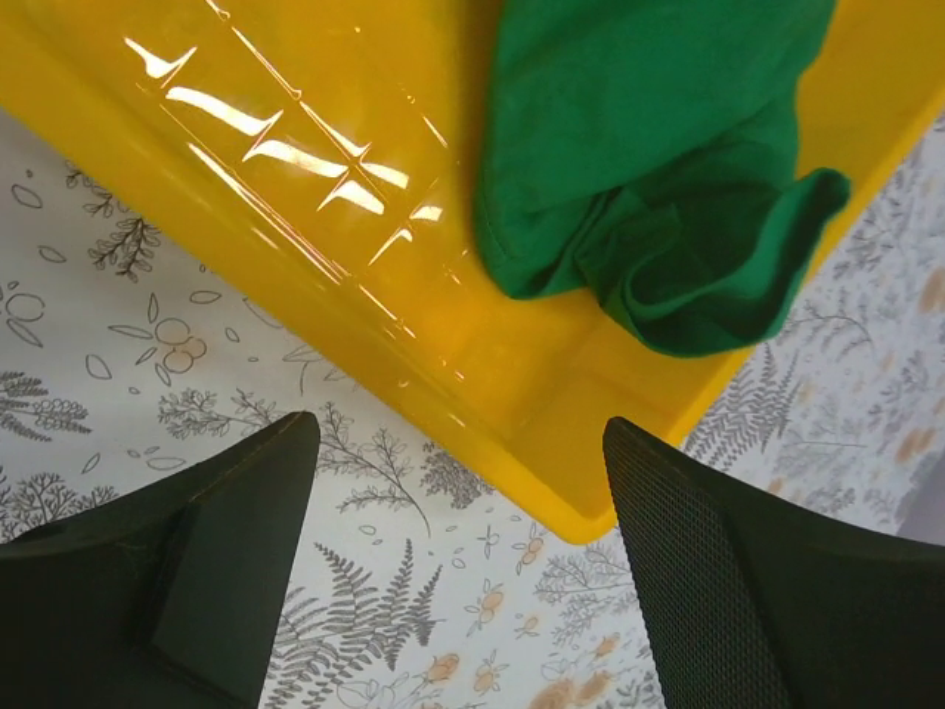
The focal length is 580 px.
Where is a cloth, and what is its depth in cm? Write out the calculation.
Position in the image: (660, 158)
Opposite edges: (480, 177), (843, 177)
Span in the image = 843 - 480 = 363 px
Physical span ≈ 12.7 cm
Depth = focal length · physical span / span in the image = 580 · 12.7 / 363 = 20.3 cm
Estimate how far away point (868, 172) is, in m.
0.23
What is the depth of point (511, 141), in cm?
18.9
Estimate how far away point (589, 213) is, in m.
0.23
